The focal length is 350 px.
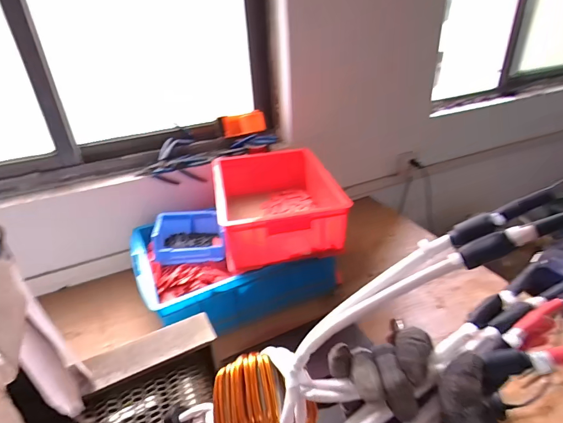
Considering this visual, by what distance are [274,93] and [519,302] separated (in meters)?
1.055

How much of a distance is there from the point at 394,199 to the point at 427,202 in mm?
183

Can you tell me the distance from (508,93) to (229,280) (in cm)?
148.8

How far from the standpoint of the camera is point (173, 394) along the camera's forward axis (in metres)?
0.548

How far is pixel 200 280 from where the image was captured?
852 mm

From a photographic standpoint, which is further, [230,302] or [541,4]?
[541,4]

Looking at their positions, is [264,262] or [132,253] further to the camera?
[132,253]

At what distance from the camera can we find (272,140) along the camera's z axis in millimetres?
1171

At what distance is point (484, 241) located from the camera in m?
0.217

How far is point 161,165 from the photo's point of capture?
3.526ft

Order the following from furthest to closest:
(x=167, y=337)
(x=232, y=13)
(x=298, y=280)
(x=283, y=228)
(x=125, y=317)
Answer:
(x=232, y=13)
(x=125, y=317)
(x=298, y=280)
(x=283, y=228)
(x=167, y=337)

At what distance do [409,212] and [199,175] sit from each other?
3.038 feet

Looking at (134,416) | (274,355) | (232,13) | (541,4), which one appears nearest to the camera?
(274,355)

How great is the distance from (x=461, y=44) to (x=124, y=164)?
162.2cm

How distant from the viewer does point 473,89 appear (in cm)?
171.7

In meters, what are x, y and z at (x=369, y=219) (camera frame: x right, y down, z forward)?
(0.377, 0.035, 1.504)

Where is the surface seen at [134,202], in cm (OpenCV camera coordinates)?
(-44.7, -2.9, 107.0)

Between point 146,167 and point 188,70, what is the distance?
347 mm

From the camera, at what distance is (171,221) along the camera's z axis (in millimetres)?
997

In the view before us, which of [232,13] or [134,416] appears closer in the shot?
[134,416]

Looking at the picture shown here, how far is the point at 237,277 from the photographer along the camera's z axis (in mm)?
843

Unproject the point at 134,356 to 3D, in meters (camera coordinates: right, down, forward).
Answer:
(-0.244, 0.241, 0.584)

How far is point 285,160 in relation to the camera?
1122mm
